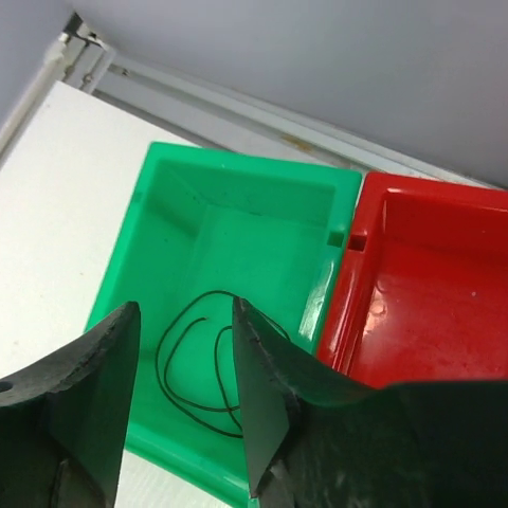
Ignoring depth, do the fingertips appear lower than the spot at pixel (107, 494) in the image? no
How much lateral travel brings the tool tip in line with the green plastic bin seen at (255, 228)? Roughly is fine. 0.04 metres right
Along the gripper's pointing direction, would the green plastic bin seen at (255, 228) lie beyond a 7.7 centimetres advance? yes
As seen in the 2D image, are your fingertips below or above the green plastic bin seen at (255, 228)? below
